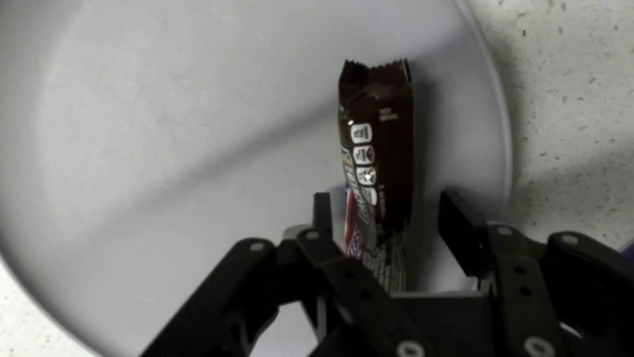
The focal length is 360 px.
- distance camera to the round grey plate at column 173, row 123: 18 centimeters
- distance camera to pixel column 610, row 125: 16 centimeters
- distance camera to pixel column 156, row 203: 19 centimeters
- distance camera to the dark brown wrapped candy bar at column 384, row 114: 14 centimeters
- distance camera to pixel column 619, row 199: 17 centimeters
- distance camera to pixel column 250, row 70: 17 centimeters
